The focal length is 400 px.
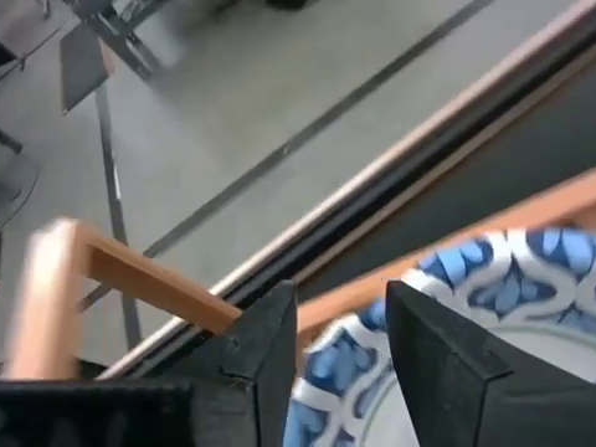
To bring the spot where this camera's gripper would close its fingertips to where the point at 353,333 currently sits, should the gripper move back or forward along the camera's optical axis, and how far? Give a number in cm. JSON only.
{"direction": "forward", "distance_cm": 4.7}

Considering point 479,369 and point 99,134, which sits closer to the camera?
point 479,369

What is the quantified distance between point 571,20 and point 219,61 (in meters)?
2.211

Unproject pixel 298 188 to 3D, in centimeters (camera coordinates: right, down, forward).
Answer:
(0.3, -13.0, 149.4)

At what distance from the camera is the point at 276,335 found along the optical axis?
0.072 metres

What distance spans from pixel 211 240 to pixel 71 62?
2782 mm

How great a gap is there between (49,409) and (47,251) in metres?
0.146

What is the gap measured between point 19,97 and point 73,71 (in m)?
0.732

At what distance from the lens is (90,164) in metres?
2.351

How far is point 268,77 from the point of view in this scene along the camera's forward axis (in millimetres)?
1958

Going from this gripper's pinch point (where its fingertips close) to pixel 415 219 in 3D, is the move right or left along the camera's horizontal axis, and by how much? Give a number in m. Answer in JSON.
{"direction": "right", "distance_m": 0.070}

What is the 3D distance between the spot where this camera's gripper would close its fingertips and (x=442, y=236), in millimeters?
179

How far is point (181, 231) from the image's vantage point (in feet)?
5.510

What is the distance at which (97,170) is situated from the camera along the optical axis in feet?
7.442

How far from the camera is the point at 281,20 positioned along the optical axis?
2.168 meters

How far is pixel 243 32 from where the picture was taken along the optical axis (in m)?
2.289

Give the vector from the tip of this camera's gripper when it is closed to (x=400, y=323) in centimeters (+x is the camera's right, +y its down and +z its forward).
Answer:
(1.1, 0.3, -1.8)

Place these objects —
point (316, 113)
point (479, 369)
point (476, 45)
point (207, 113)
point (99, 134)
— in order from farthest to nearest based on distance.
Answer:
point (99, 134) → point (207, 113) → point (316, 113) → point (476, 45) → point (479, 369)

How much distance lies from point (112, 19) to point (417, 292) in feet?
10.063

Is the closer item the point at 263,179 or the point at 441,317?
the point at 441,317

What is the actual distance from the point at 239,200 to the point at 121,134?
3.889ft

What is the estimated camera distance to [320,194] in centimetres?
142.8

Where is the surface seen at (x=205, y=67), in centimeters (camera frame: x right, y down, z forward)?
(-52.7, -88.7, 230.2)

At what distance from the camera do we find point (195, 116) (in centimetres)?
209.4

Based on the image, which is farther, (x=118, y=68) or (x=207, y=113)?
(x=118, y=68)

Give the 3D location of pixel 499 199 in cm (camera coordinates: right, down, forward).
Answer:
(13.2, -1.6, 26.0)

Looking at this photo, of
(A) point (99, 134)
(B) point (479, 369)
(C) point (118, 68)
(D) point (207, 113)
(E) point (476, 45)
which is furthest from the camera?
(C) point (118, 68)
